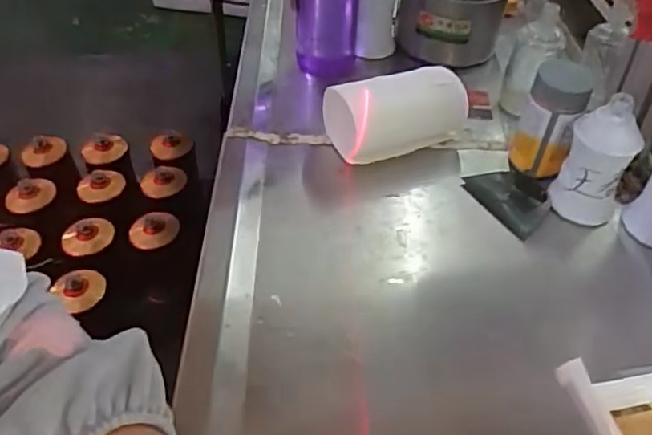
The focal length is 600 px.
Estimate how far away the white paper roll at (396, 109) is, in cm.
60.5
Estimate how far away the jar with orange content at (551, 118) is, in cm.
55.9
